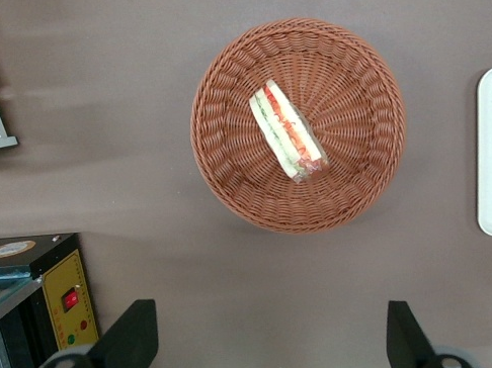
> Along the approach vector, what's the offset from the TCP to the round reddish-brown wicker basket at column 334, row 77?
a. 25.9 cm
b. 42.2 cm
b
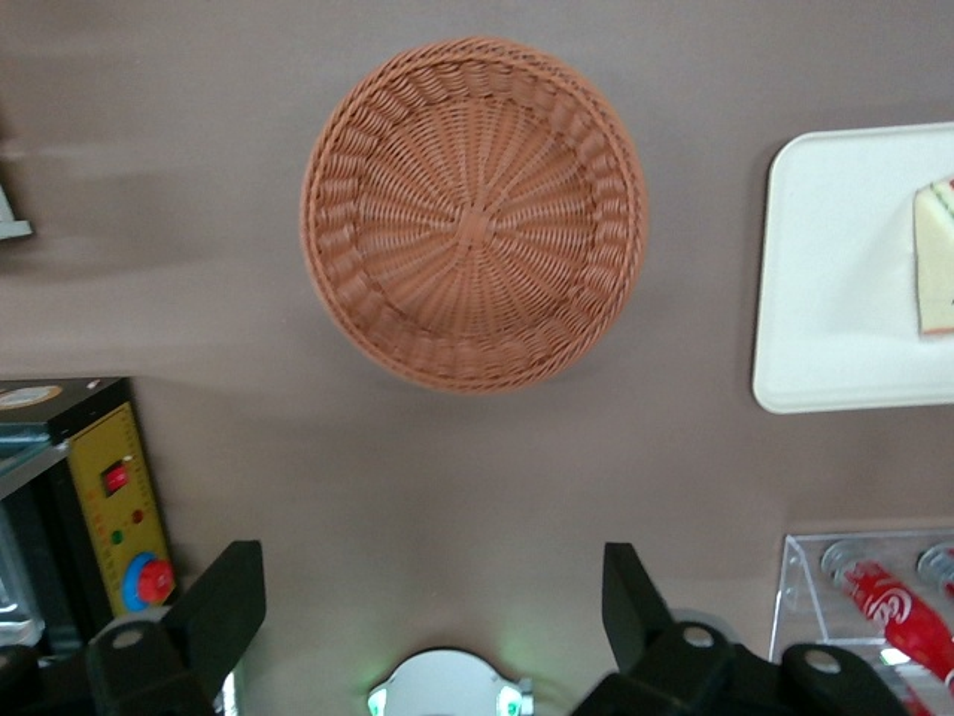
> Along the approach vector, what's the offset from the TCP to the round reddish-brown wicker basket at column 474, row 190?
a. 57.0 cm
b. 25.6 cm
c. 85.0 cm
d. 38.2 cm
d
